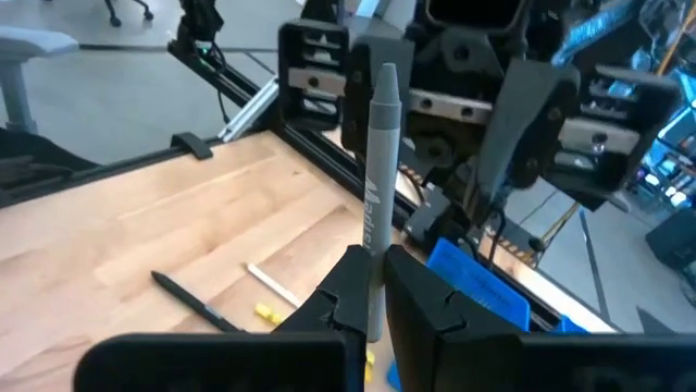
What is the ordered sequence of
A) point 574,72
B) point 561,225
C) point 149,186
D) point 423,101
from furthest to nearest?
point 561,225 > point 149,186 > point 423,101 > point 574,72

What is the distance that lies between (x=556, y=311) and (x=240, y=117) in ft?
2.01

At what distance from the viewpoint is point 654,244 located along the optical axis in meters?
3.95

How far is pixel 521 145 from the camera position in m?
0.16

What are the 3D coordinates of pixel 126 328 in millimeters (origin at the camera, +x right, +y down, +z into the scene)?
(-186, 111, 298)

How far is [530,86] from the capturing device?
0.14m

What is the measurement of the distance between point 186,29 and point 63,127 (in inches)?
52.62

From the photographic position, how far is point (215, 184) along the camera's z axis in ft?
1.57

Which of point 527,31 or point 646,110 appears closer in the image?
point 646,110

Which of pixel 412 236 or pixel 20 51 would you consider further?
pixel 20 51

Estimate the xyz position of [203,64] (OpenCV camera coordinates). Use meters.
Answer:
(-0.278, -0.262, 0.692)

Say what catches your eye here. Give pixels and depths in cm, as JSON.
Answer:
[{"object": "grey pen", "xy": [378, 163], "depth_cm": 9.0}]

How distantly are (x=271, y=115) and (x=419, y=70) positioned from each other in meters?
0.49

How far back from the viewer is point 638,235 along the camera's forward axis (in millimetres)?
4271

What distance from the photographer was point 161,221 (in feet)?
1.29

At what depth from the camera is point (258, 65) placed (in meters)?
3.04

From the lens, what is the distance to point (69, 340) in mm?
274

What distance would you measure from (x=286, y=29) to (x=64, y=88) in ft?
7.09
